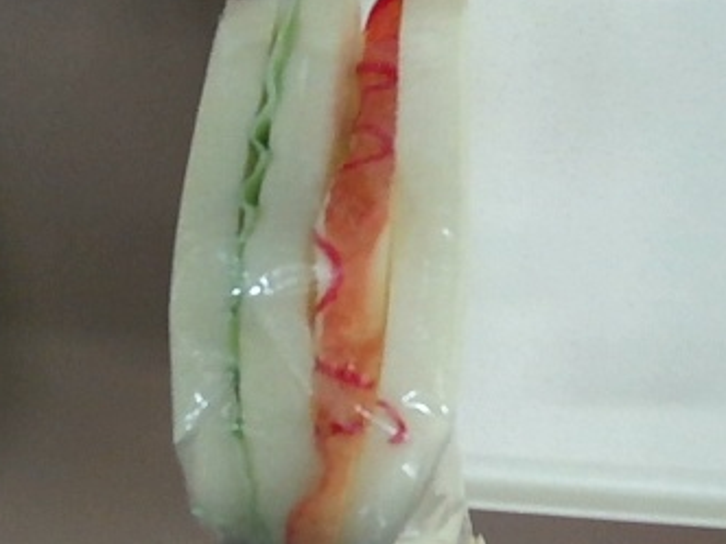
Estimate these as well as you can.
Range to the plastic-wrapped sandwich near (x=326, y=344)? About 5.1 in
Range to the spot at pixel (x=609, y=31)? About 10.3 in
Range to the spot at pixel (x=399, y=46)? About 6.0 in
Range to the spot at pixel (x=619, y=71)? About 10.5 in
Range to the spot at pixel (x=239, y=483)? About 5.1 in
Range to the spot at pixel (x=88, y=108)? About 11.6 in
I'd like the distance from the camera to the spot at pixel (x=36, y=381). About 13.9 in
